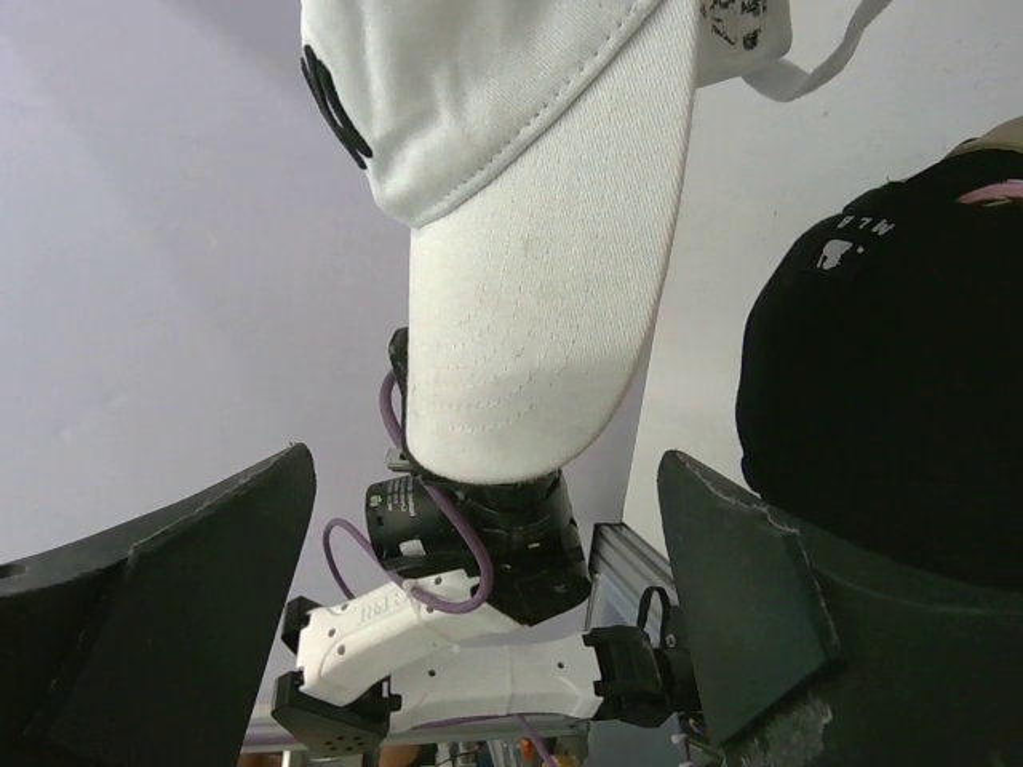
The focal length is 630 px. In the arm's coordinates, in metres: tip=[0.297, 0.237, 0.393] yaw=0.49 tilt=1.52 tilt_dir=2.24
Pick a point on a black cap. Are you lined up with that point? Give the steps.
Black cap: at (879, 414)
Spot straight below the gripper: (1004, 523)
Offset right in the image: about -0.006 m
Offset up in the image: about 0.036 m
Image right, in the arm's axes = (cos(yaw), sin(yaw)) = (cos(0.49), sin(0.49)) = (0.882, 0.471)
Image up, in the arm's axes = (-sin(yaw), cos(yaw)) = (-0.471, 0.882)
Move = offset right * image right + offset up * image up = -0.006 * (0.882, 0.471) + 0.036 * (-0.471, 0.882) = (-0.022, 0.029) m
Target = tip + move = (0.297, 0.237) + (-0.022, 0.029) = (0.275, 0.266) m
Length of the move = sqrt((-0.022)^2 + 0.029^2) = 0.036 m
Lined up (within 0.02 m)? 0.036 >= 0.02, so no
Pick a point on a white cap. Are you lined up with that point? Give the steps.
White cap: at (520, 127)
Spot straight below the gripper: (1004, 523)
Offset right in the image: about 0.041 m (as if seen from straight overhead; perspective puts the point's pixel left of the landing spot)
Offset up in the image: about 0.066 m
Image right, in the arm's axes = (cos(yaw), sin(yaw)) = (cos(0.49), sin(0.49)) = (0.882, 0.471)
Image up, in the arm's axes = (-sin(yaw), cos(yaw)) = (-0.471, 0.882)
Move = offset right * image right + offset up * image up = 0.041 * (0.882, 0.471) + 0.066 * (-0.471, 0.882) = (0.005, 0.078) m
Target = tip + move = (0.297, 0.237) + (0.005, 0.078) = (0.302, 0.315) m
Length of the move = sqrt(0.005^2 + 0.078^2) = 0.078 m
Lined up (within 0.02 m)? 0.078 >= 0.02, so no
